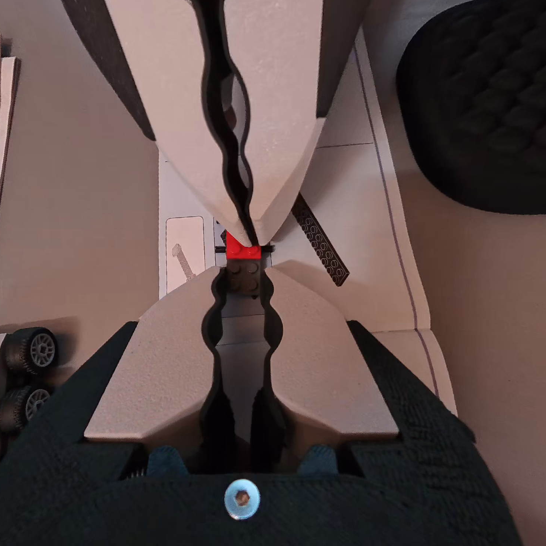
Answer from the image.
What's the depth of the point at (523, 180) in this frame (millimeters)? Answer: around 153mm
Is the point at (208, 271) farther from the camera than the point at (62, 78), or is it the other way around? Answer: the point at (62, 78)
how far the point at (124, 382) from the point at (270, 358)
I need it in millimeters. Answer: around 38mm
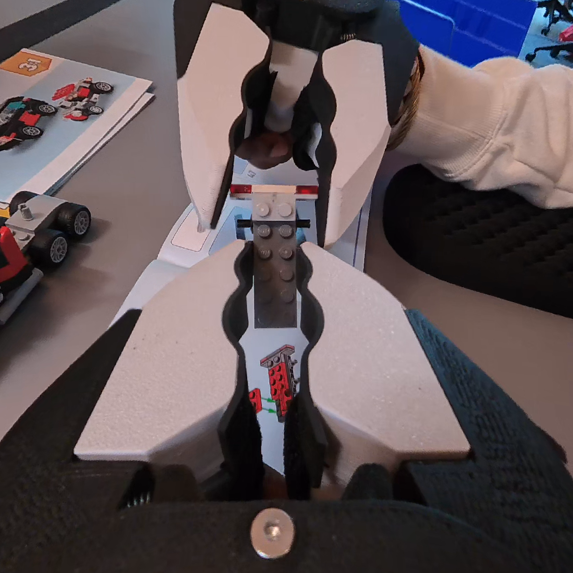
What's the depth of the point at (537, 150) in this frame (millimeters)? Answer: around 272mm
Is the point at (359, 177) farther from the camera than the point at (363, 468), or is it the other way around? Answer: the point at (359, 177)
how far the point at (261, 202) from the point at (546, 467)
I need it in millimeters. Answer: around 107mm
